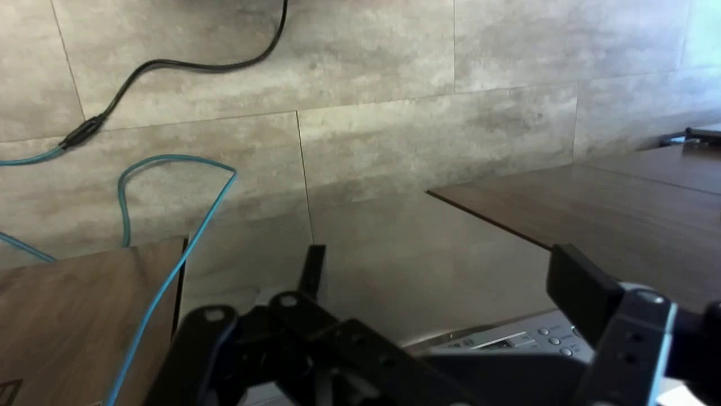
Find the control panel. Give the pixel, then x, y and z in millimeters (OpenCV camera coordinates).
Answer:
(507, 339), at (158, 145, 447)

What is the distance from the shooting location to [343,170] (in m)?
1.068

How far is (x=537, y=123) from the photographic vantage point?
1211mm

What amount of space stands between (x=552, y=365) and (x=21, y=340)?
73.0 cm

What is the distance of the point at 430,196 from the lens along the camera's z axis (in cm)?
97.7

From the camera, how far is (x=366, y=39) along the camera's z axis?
1.008 m

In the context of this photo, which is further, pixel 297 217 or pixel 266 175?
pixel 266 175

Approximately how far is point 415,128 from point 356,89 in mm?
189

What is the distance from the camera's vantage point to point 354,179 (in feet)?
3.540

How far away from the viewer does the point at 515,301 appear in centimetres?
52.6

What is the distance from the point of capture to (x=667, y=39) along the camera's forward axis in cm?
130.4

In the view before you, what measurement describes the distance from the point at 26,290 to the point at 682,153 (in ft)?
5.233

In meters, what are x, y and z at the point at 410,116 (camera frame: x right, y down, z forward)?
(0.130, -0.234, 1.088)

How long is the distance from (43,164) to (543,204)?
1.080m

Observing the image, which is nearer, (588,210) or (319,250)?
(319,250)

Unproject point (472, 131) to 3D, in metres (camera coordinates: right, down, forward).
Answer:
(0.309, -0.204, 1.149)

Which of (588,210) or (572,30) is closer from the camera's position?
(588,210)

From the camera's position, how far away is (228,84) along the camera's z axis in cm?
95.5
